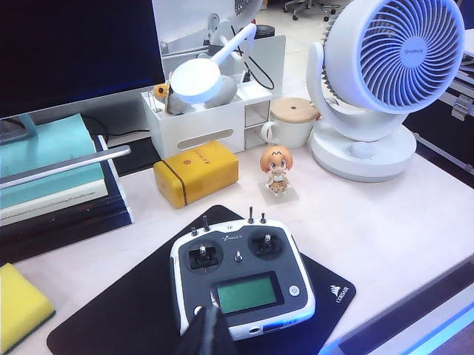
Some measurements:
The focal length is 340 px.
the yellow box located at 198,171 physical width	9.0cm
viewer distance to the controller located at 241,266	43.8cm
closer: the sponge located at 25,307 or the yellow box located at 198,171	the sponge
